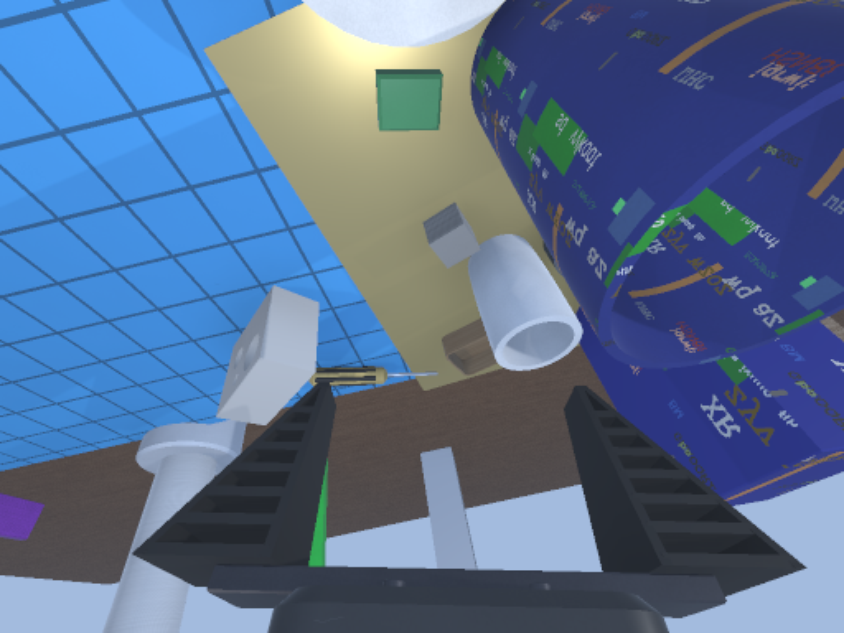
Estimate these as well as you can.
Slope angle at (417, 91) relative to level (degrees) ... 0
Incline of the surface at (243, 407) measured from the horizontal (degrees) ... 0
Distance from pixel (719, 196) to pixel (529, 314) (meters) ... 0.086
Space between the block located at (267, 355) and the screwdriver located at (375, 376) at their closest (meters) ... 0.028
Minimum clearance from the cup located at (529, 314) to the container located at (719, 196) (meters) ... 0.049
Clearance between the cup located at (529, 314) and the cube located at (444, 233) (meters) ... 0.014
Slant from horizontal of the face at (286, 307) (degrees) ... 90
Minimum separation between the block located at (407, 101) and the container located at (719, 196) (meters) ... 0.014
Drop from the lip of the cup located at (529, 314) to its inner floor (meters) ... 0.070
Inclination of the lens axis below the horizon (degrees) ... 41
